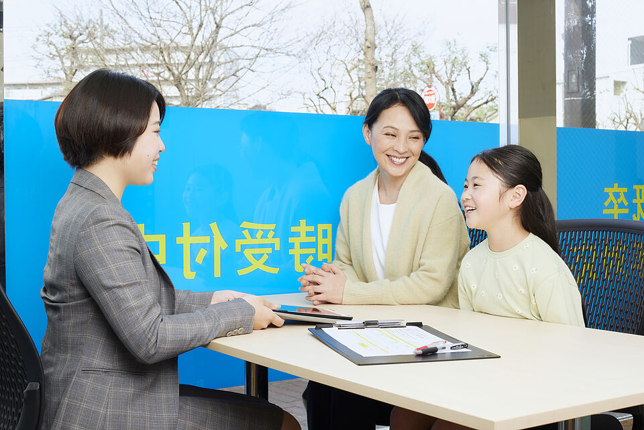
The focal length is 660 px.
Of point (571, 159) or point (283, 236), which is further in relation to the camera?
point (571, 159)

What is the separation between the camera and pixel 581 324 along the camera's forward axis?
5.68 feet

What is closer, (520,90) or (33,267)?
(33,267)

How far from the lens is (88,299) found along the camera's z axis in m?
1.37

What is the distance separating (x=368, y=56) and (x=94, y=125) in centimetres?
188

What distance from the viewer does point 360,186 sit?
2.40 m

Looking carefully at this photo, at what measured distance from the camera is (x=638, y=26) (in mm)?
3381

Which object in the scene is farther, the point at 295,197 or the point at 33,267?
the point at 295,197

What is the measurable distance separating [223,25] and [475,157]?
50.3 inches

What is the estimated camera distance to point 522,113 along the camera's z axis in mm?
3369

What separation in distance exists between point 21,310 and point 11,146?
543 millimetres

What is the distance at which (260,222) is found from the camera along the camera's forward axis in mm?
2678

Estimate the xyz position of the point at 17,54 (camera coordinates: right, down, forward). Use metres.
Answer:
(-1.02, -0.54, 2.22)

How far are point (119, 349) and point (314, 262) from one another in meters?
1.48

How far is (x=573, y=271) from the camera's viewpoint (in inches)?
80.3

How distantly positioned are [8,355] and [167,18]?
1.72m

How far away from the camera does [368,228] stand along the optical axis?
89.2 inches

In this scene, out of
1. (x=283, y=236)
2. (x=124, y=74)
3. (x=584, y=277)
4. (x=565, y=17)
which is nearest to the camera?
(x=124, y=74)

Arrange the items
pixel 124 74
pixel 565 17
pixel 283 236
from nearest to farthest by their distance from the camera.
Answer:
pixel 124 74 → pixel 283 236 → pixel 565 17

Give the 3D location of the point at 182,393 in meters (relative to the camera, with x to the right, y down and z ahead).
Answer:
(-0.34, 0.44, 1.62)

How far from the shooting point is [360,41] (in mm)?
3098

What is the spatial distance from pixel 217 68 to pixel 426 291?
132 cm

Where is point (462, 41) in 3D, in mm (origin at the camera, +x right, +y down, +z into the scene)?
(702, -863, 3312)
